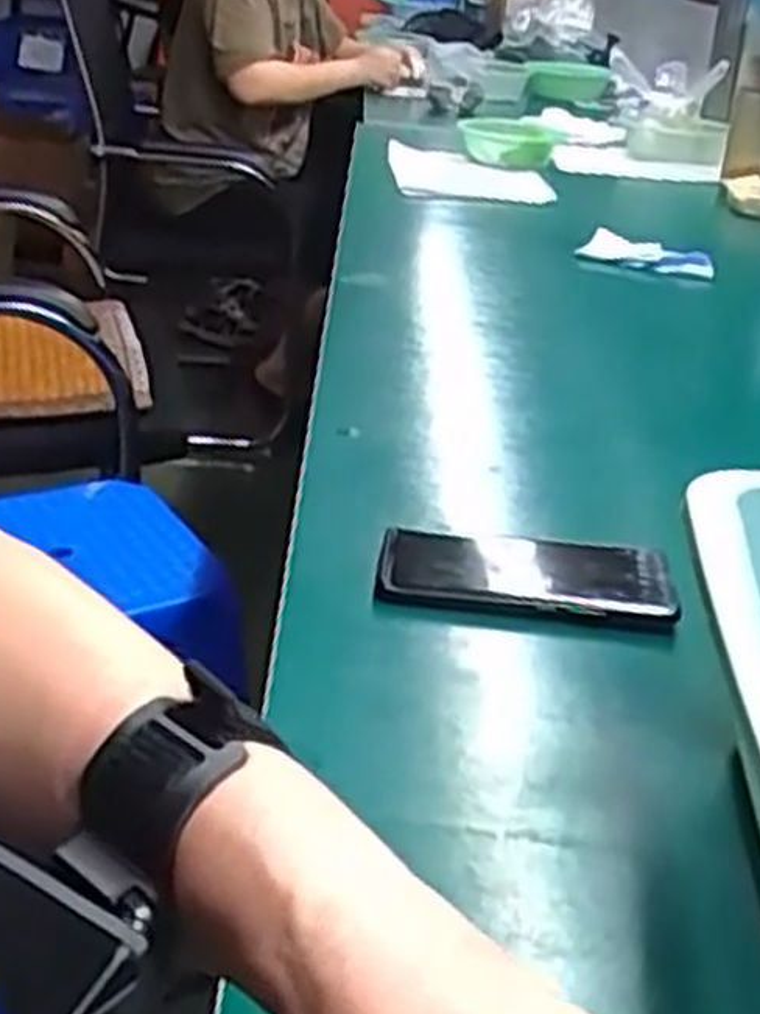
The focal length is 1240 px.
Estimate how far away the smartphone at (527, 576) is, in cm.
70.4
